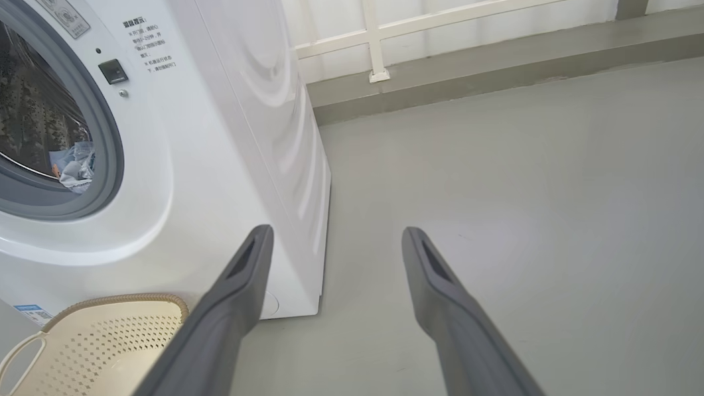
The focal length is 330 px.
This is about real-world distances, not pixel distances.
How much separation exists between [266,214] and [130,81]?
195 millimetres

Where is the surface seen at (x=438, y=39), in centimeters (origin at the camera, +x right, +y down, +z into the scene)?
(27.9, -51.3, 104.2)

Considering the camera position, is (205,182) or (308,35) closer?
(205,182)

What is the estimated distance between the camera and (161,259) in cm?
42.8

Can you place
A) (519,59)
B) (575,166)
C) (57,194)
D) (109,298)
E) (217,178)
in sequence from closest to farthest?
(217,178) < (57,194) < (109,298) < (575,166) < (519,59)

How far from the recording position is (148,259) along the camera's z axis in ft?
1.41

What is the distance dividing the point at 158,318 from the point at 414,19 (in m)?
0.97

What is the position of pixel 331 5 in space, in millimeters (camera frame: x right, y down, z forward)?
(-59, -564, 917)

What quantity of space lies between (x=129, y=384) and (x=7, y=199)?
341 millimetres

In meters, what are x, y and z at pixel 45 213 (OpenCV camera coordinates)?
(-0.416, 0.023, 0.402)

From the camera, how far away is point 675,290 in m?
0.44

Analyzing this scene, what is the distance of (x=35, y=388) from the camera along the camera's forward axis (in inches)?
17.18

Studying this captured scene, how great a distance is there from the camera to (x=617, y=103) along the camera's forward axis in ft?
2.58

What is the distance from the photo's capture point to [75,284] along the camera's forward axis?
1.552 feet

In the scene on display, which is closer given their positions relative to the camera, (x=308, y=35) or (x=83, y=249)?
(x=83, y=249)

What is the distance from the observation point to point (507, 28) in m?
1.03

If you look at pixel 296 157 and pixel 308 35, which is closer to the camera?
pixel 296 157

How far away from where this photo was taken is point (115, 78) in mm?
285

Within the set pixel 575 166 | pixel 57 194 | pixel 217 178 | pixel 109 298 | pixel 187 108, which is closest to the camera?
pixel 187 108

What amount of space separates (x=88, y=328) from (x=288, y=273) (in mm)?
372

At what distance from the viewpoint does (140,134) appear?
1.061ft

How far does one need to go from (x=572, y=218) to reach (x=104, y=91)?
68.8 centimetres

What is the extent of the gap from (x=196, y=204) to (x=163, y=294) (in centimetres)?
20.2
